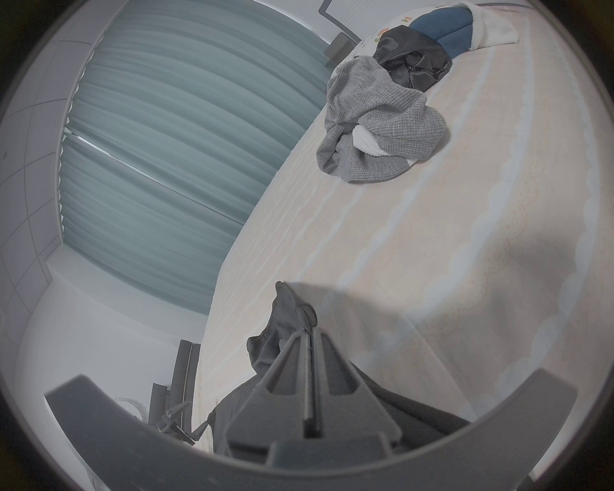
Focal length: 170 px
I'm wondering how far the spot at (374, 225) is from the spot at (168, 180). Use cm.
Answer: About 165.8 cm.
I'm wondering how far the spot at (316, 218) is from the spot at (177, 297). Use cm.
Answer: About 249.2 cm.
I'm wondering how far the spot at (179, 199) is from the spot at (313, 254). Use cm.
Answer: About 156.4 cm.
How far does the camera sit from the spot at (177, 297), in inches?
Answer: About 73.0 in.
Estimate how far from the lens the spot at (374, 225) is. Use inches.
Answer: About 6.7 in.
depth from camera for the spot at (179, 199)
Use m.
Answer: About 1.224 m.
